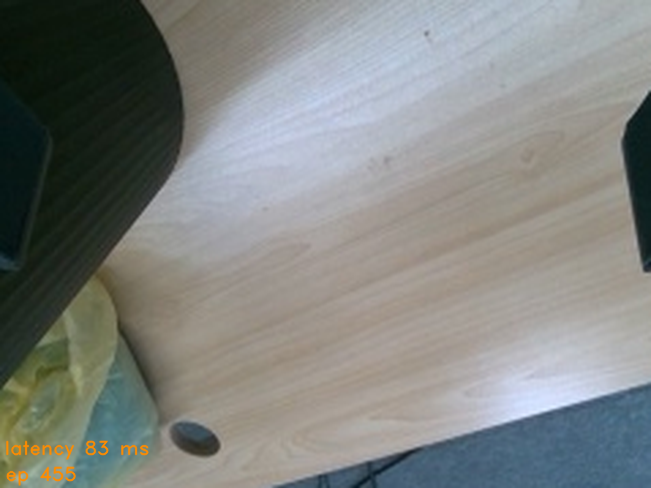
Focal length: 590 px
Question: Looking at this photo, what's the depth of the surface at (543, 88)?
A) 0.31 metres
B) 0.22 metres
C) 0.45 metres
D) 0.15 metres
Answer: A)

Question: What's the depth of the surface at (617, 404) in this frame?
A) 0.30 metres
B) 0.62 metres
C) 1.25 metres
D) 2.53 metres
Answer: C)

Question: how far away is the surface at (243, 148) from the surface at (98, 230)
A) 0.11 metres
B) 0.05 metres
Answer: A)

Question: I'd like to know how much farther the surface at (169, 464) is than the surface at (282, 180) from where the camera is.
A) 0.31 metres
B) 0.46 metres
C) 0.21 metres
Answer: C)

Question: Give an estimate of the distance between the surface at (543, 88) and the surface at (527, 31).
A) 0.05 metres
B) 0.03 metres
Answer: B)

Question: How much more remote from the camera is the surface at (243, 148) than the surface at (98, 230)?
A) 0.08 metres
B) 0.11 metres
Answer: A)

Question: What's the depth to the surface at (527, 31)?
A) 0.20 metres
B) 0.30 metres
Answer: B)

